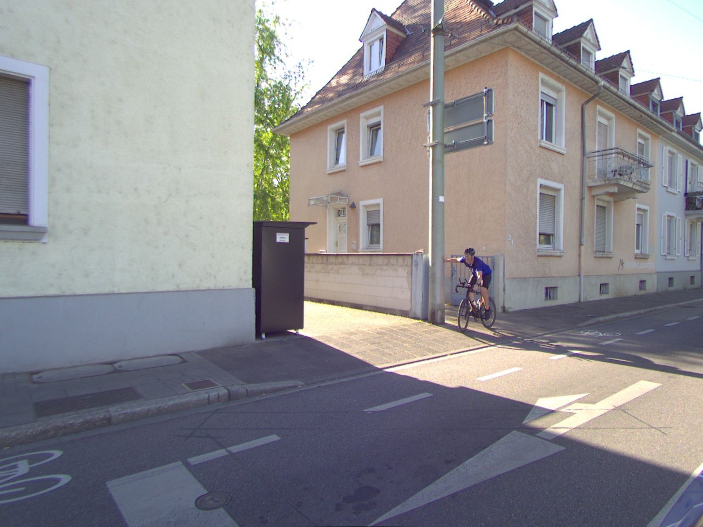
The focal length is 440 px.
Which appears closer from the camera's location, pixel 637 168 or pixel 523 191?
pixel 523 191

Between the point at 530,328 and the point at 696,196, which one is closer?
the point at 530,328

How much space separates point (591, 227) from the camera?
15342 mm

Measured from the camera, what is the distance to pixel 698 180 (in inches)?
961

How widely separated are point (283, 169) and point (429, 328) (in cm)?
2330

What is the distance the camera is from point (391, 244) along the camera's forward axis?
15600 mm

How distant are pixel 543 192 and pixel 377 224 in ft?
20.0

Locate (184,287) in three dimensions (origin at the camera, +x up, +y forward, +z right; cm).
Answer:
(-34, 659, -250)

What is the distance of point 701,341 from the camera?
27.2 feet

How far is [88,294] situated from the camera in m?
5.76

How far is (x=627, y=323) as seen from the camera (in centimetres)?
1054

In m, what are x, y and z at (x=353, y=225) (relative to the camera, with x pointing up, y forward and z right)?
(1.45, 17.27, 0.08)

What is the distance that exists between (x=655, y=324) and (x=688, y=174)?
17.4 m

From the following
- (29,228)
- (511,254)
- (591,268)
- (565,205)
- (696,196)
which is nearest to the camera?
(29,228)

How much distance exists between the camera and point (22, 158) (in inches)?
216

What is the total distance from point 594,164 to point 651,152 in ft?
21.1

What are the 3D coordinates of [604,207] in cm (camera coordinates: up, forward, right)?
(208, 1652, 972)

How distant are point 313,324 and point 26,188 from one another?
17.0 feet

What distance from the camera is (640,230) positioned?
1850 cm

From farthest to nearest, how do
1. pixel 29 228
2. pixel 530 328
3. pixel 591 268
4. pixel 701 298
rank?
pixel 701 298
pixel 591 268
pixel 530 328
pixel 29 228

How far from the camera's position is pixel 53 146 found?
5.56m

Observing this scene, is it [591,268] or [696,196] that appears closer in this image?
[591,268]

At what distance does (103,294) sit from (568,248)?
13495 mm
